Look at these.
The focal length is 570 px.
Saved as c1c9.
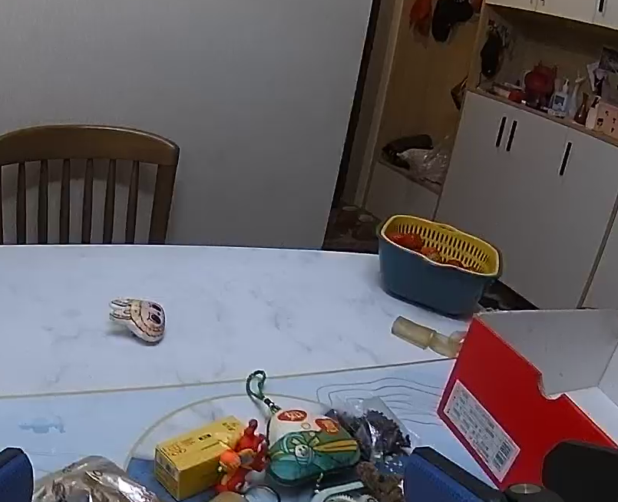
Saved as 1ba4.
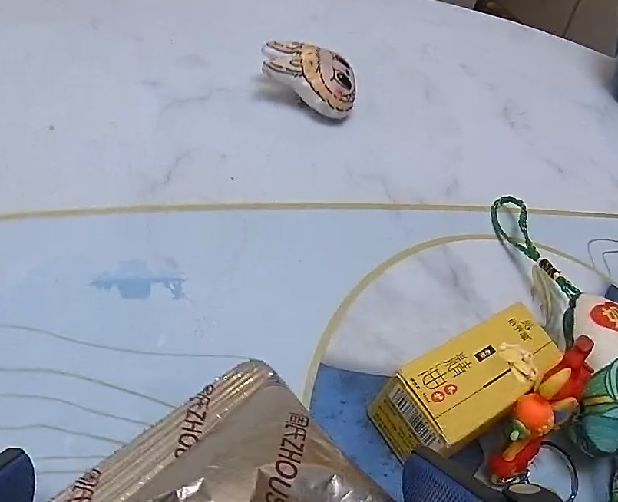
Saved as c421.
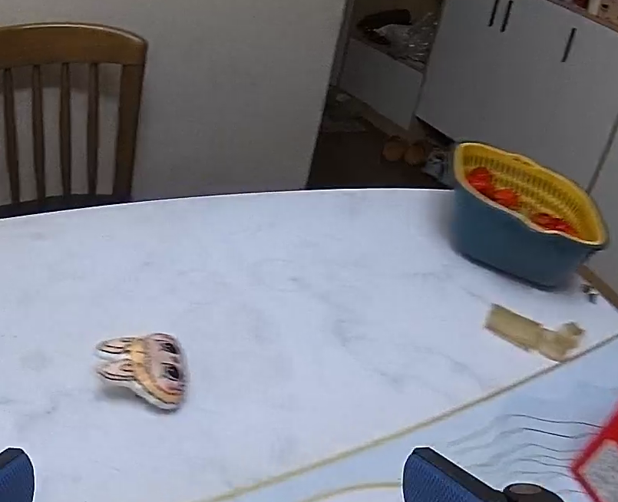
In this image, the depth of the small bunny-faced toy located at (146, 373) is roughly 32.7 centimeters.
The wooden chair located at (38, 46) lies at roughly 91.0 centimeters from the camera.
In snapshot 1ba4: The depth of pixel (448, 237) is 28.7 centimeters.
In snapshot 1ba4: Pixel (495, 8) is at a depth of 278.9 centimeters.
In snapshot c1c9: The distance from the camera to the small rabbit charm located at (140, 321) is 53.9 centimeters.
